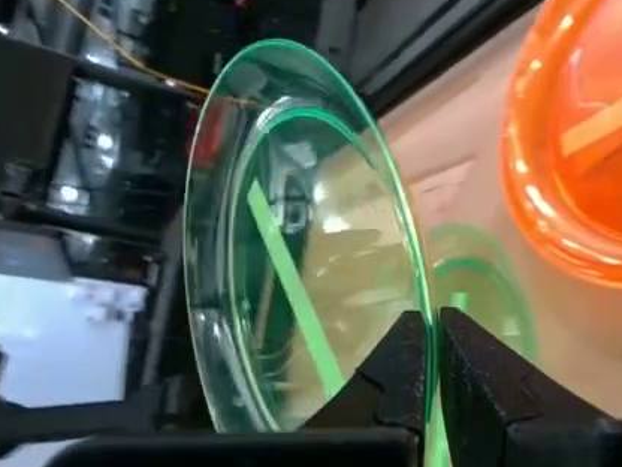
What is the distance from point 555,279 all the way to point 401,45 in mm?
2880

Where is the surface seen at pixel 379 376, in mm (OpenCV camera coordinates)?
(10, 21, 71)

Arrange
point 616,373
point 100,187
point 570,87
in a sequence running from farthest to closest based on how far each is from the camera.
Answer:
1. point 100,187
2. point 570,87
3. point 616,373

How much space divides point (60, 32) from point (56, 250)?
3.146 meters

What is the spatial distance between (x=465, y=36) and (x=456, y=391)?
0.365 m

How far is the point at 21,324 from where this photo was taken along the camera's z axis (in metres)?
3.039

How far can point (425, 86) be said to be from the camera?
456 millimetres

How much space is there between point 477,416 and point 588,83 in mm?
189

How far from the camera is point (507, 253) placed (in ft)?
0.759

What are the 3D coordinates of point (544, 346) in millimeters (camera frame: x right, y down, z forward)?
(101, 49, 196)

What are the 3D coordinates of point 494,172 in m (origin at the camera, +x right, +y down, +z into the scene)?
(0.101, -0.034, 0.257)

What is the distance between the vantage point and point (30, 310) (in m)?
3.060

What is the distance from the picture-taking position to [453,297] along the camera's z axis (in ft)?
0.876

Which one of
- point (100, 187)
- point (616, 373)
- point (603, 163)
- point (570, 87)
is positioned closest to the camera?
point (616, 373)

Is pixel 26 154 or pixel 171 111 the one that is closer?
pixel 26 154

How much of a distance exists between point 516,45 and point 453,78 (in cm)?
7.8

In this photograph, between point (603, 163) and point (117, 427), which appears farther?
point (117, 427)

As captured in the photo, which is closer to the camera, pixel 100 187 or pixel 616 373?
pixel 616 373

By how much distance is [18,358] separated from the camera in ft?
9.864

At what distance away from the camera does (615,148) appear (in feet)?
0.587

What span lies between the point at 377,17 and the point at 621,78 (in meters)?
3.464

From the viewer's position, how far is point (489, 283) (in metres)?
0.240

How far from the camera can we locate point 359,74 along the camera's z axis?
11.206 feet
